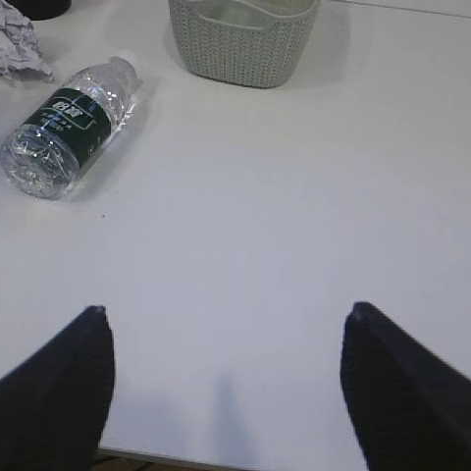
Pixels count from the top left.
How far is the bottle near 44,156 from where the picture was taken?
Roughly 38 cm.
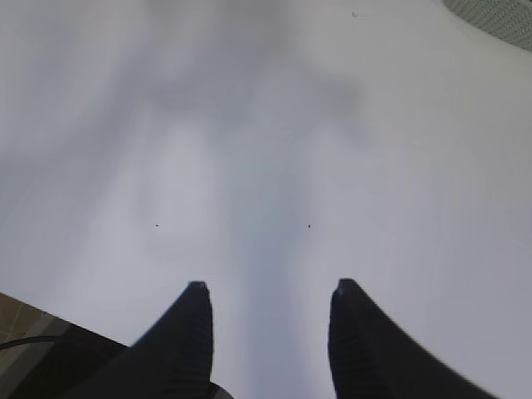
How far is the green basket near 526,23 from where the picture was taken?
Roughly 32 cm.
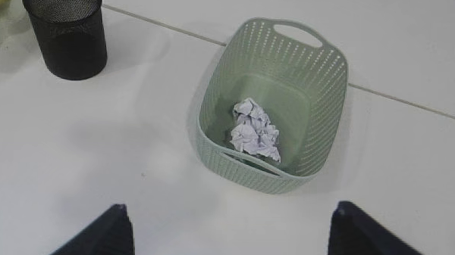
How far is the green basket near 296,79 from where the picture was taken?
Roughly 54 cm.
